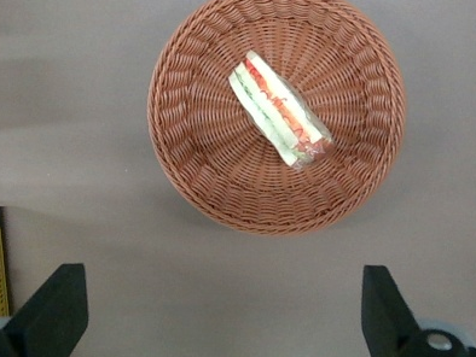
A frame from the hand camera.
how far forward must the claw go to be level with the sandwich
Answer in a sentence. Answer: Ignoring sideways offset, the sandwich is ahead of the fingertips along the gripper's axis by 0.333 m.
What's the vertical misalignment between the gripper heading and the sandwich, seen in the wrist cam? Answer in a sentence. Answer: From the hand camera's perspective, the sandwich is offset from the gripper centerline by 0.010 m up.
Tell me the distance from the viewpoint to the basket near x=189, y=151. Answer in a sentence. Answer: The estimated depth of the basket from the camera is 0.579 m.
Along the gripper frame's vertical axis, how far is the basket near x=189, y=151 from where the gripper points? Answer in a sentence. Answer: In the tool frame, the vertical correction needed to align with the basket near x=189, y=151 is 0.053 m down.
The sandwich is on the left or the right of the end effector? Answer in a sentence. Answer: To bring the tool in line with the sandwich, nudge it right.
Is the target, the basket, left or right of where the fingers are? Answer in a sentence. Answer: Relative to the gripper, the basket is on the left.
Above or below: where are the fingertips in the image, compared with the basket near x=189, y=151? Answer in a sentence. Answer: In the image, the fingertips are below the basket near x=189, y=151.
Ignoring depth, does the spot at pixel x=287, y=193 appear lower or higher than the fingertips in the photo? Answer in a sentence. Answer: The spot at pixel x=287, y=193 is higher in the photo.
